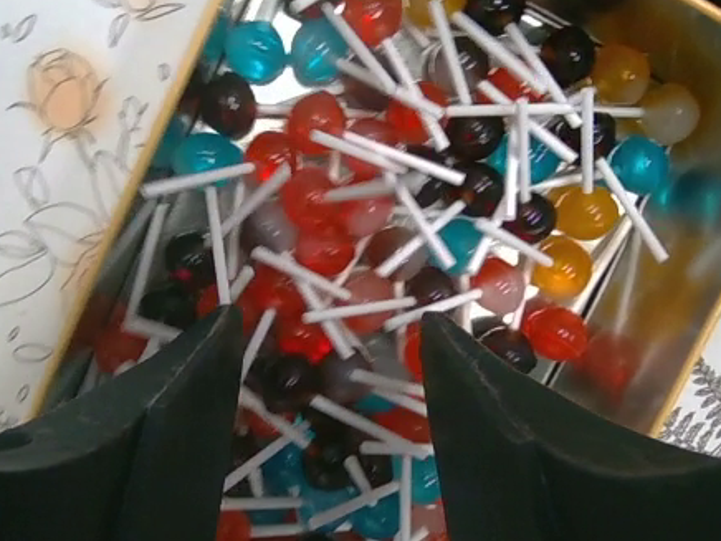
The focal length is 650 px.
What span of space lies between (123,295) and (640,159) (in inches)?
5.10

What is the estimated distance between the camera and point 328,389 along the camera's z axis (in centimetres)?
15.6

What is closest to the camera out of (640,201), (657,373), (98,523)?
(98,523)

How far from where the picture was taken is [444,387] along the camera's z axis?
118 millimetres

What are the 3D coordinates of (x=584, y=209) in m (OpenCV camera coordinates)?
(0.055, -0.015, 0.160)

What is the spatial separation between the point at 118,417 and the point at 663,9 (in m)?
0.125

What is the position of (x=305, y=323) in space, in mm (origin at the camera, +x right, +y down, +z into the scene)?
(-13, 13, 156)

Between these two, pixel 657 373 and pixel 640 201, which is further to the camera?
pixel 640 201

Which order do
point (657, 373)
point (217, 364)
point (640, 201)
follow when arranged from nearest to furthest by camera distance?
point (217, 364) → point (657, 373) → point (640, 201)

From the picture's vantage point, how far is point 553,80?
5.92 inches

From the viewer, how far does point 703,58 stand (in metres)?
0.140

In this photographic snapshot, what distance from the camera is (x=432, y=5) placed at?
147mm

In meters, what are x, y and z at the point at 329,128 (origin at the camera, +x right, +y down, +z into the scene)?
(-0.007, -0.033, 0.148)

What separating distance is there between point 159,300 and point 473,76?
0.299ft

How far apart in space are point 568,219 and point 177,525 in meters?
0.115

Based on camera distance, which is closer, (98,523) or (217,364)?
(98,523)

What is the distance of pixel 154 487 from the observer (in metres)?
0.081

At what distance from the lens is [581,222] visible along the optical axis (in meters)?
0.162

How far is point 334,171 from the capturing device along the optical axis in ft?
0.498

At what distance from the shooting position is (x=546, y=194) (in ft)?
0.532

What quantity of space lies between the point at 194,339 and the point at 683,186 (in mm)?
122

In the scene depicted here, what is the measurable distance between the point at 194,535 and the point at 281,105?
9.6cm

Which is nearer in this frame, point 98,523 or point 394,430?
point 98,523
